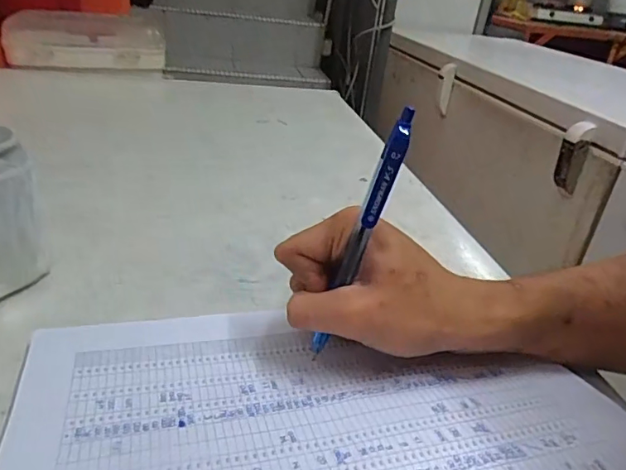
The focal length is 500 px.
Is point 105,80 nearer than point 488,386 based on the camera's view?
No

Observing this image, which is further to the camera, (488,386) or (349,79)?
(349,79)

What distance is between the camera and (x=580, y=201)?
104.5 centimetres

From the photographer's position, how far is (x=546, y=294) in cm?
28.2

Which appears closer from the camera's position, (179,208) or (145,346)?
(145,346)

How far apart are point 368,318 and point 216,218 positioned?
0.705 feet

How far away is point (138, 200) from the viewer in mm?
442

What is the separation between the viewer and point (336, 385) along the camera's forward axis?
26.6cm

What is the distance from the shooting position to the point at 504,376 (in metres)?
0.29

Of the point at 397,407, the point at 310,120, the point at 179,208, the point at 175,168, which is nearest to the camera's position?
the point at 397,407

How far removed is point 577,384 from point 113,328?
10.45 inches

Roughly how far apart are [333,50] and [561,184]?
1.50 m

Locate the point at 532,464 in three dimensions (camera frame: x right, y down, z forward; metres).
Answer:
(0.099, 0.104, 0.225)

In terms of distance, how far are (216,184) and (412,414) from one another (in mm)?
305

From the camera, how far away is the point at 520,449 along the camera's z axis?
0.761ft

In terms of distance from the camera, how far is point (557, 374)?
0.29 m

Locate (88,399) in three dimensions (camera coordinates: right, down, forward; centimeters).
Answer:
(-10.8, 7.9, 23.9)

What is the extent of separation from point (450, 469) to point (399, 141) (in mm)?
150

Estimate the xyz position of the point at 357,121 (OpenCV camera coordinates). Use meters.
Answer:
(0.067, -0.172, 0.751)

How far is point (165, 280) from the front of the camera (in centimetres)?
34.1

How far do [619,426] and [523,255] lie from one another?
3.466 ft

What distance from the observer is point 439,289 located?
0.27 m

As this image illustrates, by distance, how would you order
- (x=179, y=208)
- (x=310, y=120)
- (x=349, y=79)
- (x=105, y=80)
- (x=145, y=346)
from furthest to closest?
1. (x=349, y=79)
2. (x=105, y=80)
3. (x=310, y=120)
4. (x=179, y=208)
5. (x=145, y=346)
